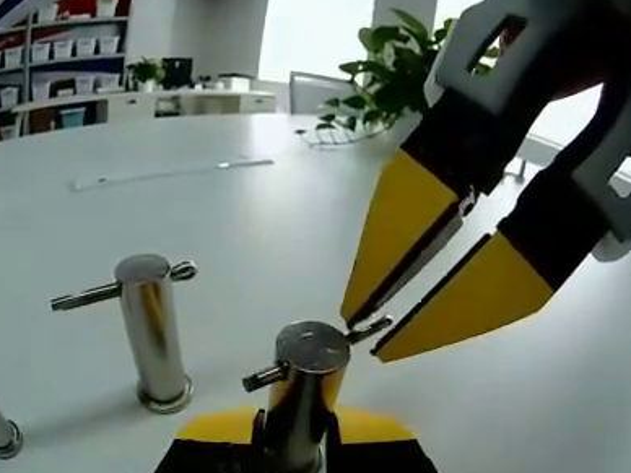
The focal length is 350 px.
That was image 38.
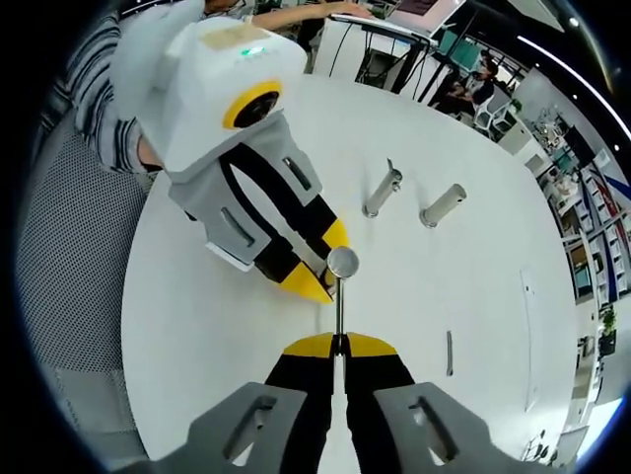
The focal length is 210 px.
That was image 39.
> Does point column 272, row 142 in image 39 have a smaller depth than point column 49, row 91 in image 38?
yes
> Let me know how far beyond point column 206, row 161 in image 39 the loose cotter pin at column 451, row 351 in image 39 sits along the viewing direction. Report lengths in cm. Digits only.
9.0
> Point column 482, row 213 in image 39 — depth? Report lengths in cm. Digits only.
28.2
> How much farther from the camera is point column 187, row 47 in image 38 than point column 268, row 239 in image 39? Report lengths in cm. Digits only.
474.6
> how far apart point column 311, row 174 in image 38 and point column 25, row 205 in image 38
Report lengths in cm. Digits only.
37.8
